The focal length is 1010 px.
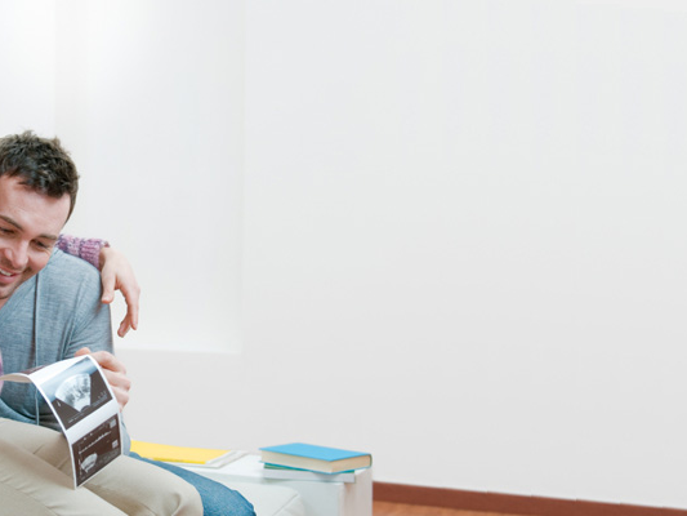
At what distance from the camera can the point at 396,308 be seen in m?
3.60

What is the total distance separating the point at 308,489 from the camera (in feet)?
7.08

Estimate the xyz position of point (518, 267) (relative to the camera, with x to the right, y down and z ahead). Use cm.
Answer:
(60, 3, 350)

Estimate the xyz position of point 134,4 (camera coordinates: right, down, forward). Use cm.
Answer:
(-82, -99, 393)

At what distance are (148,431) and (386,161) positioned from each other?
4.44 ft

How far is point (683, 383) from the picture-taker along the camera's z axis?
11.1ft

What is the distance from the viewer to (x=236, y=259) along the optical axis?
385cm

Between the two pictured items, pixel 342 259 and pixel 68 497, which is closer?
pixel 68 497

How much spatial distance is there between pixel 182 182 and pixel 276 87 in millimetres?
546

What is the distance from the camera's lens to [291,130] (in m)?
3.67

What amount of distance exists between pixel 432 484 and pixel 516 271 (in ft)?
2.66

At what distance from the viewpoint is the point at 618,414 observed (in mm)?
3437

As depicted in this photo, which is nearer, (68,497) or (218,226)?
(68,497)

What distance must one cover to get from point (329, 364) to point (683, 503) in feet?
4.16

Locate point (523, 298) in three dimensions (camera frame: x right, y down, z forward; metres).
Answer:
(0.61, 0.14, 3.49)

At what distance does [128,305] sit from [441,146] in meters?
1.88

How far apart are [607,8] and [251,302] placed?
1.60m

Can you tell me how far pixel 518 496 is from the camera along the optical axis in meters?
3.53

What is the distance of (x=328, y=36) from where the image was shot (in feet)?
12.0

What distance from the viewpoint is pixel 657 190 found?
3.41 meters

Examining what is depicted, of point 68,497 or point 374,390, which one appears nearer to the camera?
point 68,497
